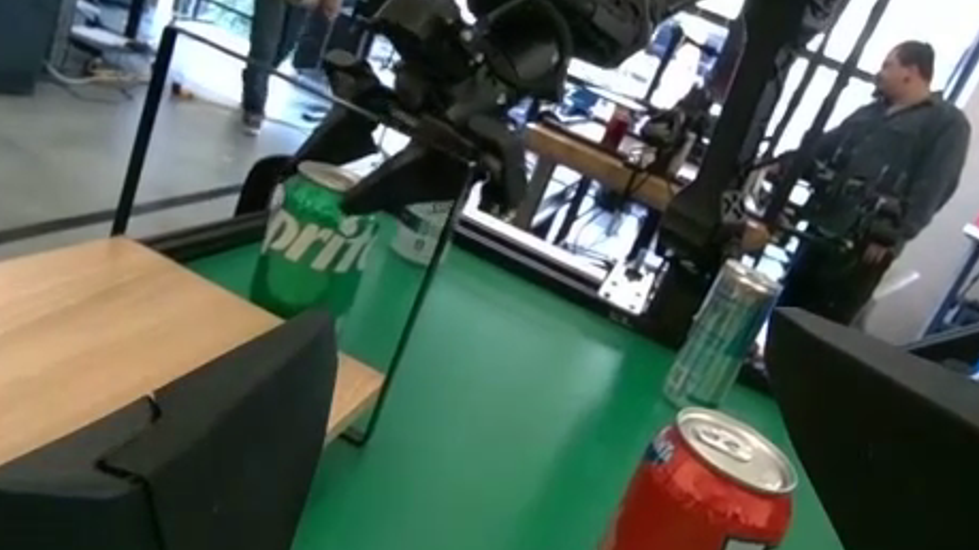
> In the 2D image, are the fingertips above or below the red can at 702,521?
above
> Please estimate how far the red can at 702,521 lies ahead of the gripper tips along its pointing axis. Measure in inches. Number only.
5.1
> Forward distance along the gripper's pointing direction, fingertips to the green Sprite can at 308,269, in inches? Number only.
11.8
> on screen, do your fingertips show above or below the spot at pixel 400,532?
above
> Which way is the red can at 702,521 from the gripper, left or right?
right
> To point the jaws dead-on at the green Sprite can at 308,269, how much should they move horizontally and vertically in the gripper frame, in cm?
left: 12.4; down: 12.1
